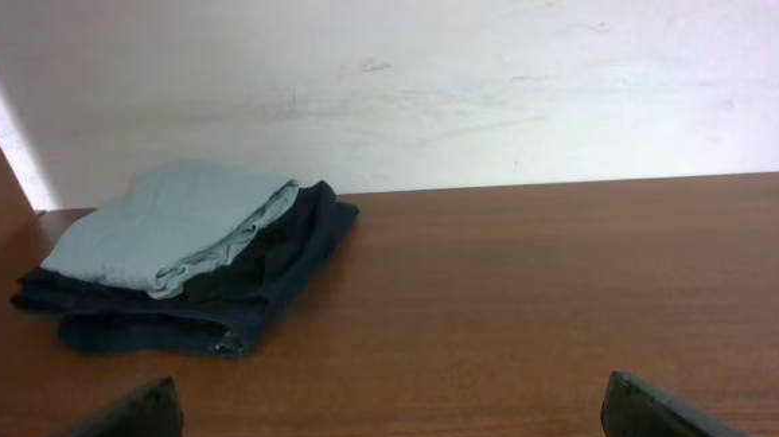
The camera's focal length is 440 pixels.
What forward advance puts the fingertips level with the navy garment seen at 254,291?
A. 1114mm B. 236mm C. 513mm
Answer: B
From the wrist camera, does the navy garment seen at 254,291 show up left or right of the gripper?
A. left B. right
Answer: A
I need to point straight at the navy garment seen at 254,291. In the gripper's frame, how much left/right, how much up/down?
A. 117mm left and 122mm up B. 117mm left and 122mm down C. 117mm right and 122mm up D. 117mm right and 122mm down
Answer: B
